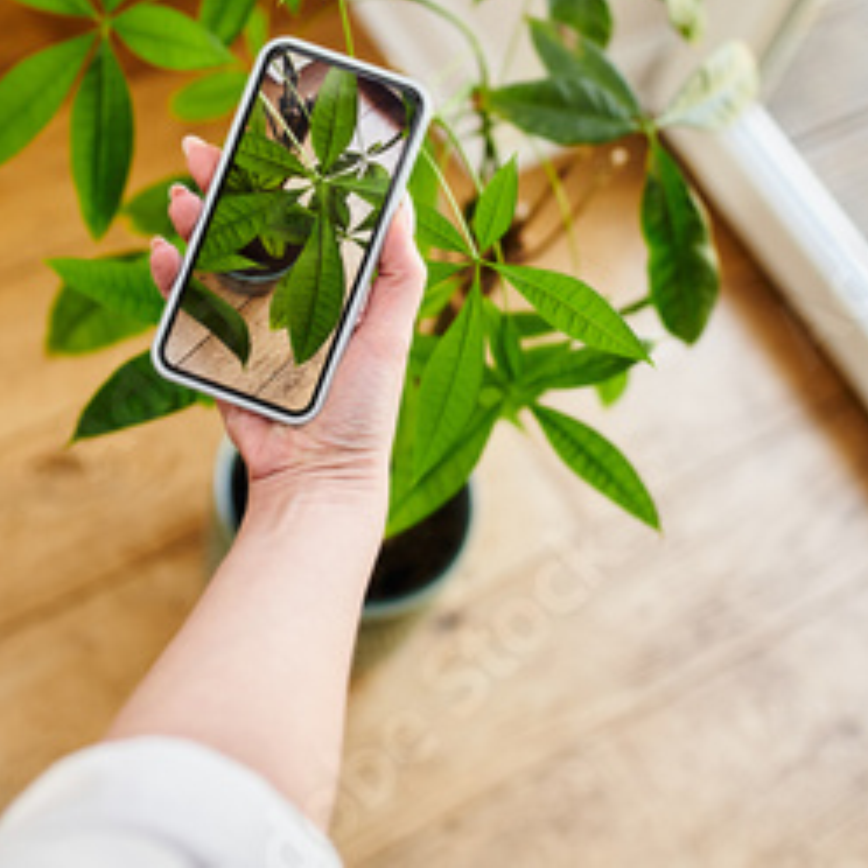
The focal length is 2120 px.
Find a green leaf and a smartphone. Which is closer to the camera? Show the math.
Green leaf: at (677, 250), depth ≈ 101.4 cm
Smartphone: at (292, 229), depth ≈ 92.0 cm
Compare the depths: 92.0 < 101.4
Closer to the camera: smartphone
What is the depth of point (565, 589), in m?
1.419
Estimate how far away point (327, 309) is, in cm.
92.3
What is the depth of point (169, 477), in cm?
144.0
